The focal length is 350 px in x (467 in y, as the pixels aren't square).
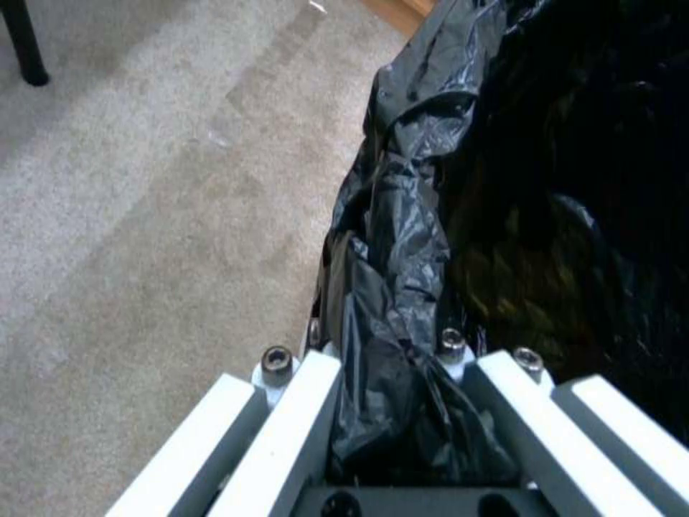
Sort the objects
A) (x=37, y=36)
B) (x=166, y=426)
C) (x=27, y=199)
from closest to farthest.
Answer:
(x=166, y=426), (x=27, y=199), (x=37, y=36)

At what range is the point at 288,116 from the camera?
608 mm

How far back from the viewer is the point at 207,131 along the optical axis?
53.0cm

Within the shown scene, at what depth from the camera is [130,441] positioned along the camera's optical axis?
33.9 cm

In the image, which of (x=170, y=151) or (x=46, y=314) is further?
(x=170, y=151)

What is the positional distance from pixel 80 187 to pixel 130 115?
4.42 inches

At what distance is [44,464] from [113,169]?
264 mm

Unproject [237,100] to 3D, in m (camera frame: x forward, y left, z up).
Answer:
(0.580, 0.176, 0.194)

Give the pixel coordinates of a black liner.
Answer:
(402, 236)

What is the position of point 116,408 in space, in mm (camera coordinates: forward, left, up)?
(347, 226, -113)

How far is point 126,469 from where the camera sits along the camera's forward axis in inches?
12.95

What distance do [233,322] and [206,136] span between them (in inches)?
9.14

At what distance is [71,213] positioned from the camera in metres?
0.408

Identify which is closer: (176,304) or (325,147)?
(176,304)

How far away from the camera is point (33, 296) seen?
36.0 cm

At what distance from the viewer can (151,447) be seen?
0.345m

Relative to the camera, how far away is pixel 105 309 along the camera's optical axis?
0.380 metres

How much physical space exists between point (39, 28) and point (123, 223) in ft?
0.920
